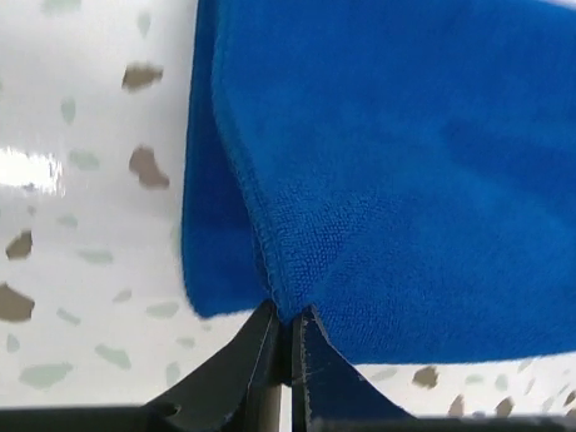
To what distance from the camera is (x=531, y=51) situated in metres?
0.23

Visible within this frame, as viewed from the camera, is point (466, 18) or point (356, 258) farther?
point (466, 18)

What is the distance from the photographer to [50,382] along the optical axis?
8.66 inches

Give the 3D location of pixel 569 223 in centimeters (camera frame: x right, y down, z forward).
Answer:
(13.5, 0.4, 22.6)

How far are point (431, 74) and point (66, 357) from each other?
20.6 centimetres

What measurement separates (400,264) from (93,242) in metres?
0.12

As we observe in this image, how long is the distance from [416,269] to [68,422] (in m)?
0.15

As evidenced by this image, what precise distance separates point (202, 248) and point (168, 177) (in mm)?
34

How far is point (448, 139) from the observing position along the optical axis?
0.738 ft

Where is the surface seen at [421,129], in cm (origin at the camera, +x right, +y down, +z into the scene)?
(6.1, -4.0, 22.2)

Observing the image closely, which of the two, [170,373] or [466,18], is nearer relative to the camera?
[466,18]

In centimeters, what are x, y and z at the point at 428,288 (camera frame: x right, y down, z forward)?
(5.2, 2.7, 17.5)

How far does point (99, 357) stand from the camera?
223 millimetres

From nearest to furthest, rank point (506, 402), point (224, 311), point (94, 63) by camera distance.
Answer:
1. point (94, 63)
2. point (224, 311)
3. point (506, 402)

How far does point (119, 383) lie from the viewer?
230 millimetres

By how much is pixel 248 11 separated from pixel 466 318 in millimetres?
144

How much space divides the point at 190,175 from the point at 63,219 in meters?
0.05

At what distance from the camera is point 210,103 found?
7.72 inches

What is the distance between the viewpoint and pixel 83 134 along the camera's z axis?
19.1cm

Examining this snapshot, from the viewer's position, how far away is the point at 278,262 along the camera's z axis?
0.474 feet

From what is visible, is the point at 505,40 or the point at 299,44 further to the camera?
the point at 505,40

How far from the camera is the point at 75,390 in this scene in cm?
22.5

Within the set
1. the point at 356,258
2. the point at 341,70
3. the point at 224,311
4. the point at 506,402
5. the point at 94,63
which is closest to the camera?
the point at 356,258
